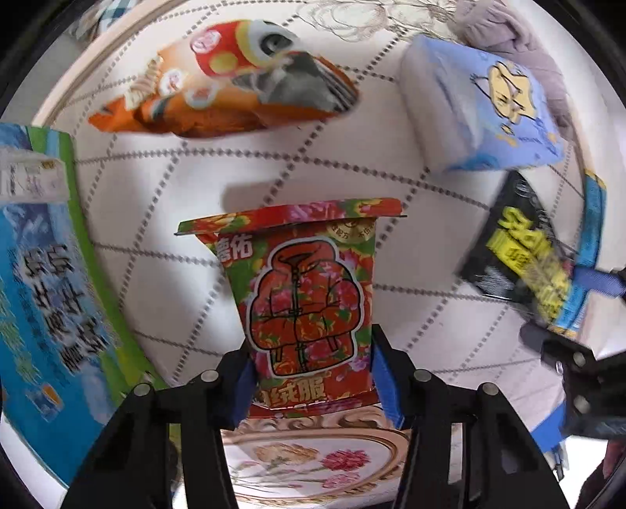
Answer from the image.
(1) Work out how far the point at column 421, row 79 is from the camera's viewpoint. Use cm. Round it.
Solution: It's roughly 7 centimetres from the lens.
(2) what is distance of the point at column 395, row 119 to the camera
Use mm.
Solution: The point at column 395, row 119 sits about 78 millimetres away.
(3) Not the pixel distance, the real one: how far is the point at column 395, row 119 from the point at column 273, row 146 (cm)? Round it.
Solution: 5 centimetres
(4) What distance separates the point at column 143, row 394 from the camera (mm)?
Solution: The depth is 58 millimetres.
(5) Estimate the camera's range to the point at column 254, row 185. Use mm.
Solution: Approximately 83 millimetres.
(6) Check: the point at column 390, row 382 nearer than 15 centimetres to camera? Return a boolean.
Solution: True
